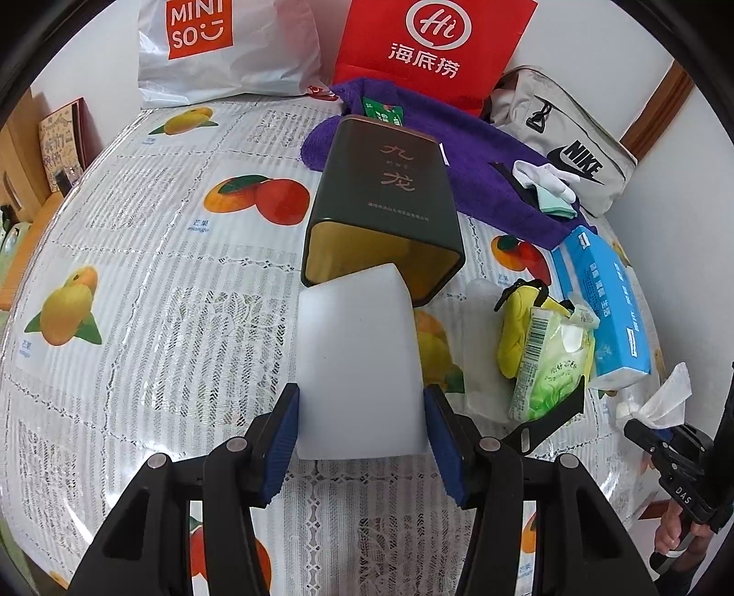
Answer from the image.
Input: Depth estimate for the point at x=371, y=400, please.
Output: Its depth is about 0.10 m.
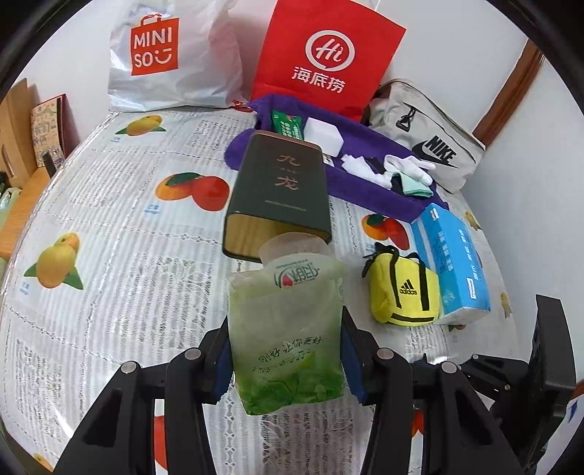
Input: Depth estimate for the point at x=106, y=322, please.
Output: Its depth is about 0.13 m.
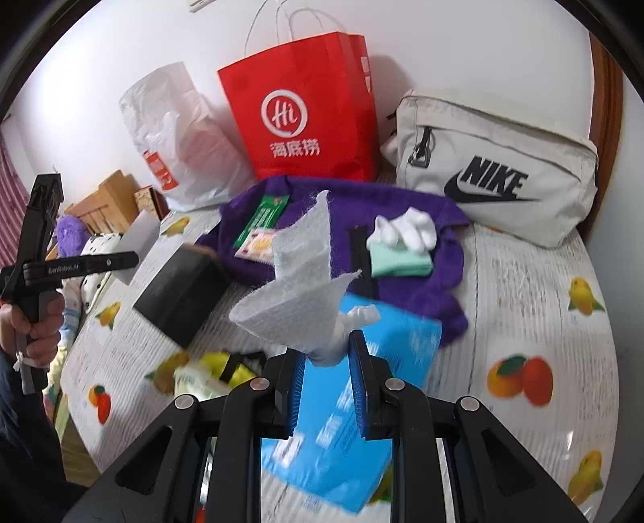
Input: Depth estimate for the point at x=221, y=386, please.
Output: Its depth is about 0.18 m.
